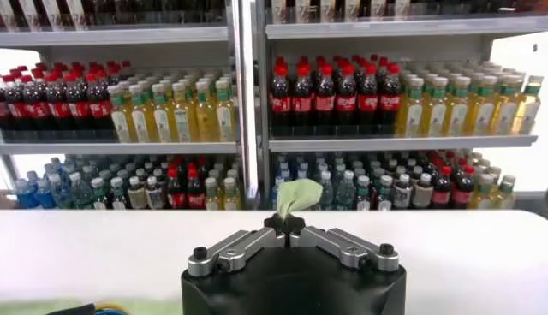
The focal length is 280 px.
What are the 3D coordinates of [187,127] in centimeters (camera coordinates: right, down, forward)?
(-30.4, -10.7, 95.4)

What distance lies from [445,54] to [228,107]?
94.6 cm

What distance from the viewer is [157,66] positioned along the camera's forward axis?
119.9 cm

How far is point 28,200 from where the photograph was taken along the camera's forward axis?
41.56 inches

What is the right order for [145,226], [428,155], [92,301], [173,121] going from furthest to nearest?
1. [428,155]
2. [173,121]
3. [145,226]
4. [92,301]

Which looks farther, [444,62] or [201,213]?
[444,62]

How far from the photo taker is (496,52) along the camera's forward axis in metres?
1.158

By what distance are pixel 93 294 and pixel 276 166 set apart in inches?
34.05

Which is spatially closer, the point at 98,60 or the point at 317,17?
the point at 317,17

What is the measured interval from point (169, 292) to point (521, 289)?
1.248ft

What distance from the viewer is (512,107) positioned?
34.82 inches

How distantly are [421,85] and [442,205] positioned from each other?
43.0cm

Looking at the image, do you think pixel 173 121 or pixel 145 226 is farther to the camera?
pixel 173 121

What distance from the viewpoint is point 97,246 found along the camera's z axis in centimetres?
37.1

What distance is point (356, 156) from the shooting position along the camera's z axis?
46.07 inches

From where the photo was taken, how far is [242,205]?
1.059 m

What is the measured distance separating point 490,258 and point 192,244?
37.8 cm

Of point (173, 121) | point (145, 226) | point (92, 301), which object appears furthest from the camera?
point (173, 121)

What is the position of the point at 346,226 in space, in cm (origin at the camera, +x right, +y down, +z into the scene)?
(10.0, 9.7, 40.3)

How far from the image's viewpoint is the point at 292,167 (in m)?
1.143

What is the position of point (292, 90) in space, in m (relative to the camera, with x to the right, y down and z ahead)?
(0.051, -0.228, 0.935)

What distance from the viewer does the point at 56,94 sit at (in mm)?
932

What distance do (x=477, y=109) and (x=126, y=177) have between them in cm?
126.8
